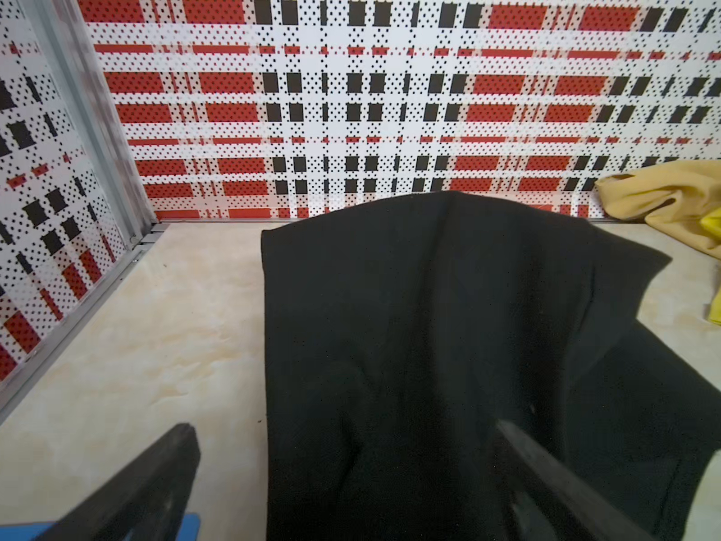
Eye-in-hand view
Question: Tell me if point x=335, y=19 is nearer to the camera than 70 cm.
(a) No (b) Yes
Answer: b

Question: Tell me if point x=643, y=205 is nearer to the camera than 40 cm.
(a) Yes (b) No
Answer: b

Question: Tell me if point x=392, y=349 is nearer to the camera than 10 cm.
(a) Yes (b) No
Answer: b

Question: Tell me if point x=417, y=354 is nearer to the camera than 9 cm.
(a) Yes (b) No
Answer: b

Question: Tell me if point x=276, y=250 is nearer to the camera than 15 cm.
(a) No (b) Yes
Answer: a

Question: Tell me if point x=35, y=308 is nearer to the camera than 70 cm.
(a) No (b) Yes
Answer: b

